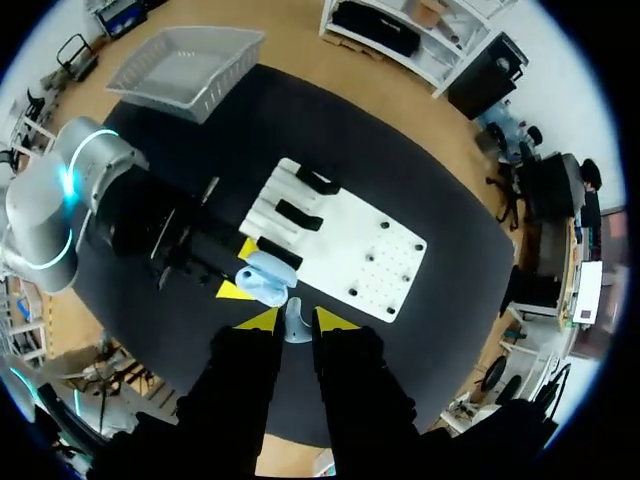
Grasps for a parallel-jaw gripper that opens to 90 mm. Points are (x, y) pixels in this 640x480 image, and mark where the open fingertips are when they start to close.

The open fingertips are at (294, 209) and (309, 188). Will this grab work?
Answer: No

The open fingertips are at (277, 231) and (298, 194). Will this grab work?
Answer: Yes

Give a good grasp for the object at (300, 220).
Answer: [[290, 230], [303, 205]]

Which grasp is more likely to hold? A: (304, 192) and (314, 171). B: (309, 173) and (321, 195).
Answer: A

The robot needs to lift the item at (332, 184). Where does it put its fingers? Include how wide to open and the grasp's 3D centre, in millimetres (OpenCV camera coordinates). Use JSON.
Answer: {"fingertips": [[309, 194], [321, 174]], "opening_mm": 40, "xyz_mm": [14, -76, 320]}

